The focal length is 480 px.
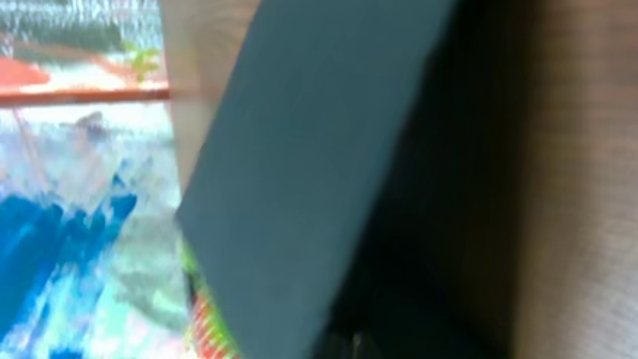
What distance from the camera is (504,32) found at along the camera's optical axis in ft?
0.436

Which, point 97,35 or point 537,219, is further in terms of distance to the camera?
point 97,35

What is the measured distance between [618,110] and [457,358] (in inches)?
3.36

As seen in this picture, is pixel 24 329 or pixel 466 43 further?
pixel 24 329

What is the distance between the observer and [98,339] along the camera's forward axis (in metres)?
1.031

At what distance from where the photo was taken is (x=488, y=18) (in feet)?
0.454

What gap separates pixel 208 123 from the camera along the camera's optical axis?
0.586 meters

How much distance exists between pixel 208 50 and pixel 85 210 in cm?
59.4

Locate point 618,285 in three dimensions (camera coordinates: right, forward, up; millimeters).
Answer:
(72, 110, -26)

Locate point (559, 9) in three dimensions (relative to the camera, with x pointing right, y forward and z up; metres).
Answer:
(0.060, 0.115, 0.042)

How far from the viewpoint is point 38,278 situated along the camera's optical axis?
0.961 meters

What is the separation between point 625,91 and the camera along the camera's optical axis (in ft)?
0.336

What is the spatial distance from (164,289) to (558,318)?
104.4 cm

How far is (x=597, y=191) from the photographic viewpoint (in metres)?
0.112

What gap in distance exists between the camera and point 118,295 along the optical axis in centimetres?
102.8

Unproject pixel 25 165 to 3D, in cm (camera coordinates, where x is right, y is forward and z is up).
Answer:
(-55.3, 91.7, 2.6)

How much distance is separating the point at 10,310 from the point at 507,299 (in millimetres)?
1072

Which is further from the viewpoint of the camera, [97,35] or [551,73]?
[97,35]

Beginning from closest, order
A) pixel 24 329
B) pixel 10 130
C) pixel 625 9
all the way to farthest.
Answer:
1. pixel 625 9
2. pixel 10 130
3. pixel 24 329

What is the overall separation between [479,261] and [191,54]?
1.816 ft

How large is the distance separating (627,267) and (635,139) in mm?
30

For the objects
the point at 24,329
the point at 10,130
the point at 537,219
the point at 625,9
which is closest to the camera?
the point at 625,9

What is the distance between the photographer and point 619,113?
10.4cm
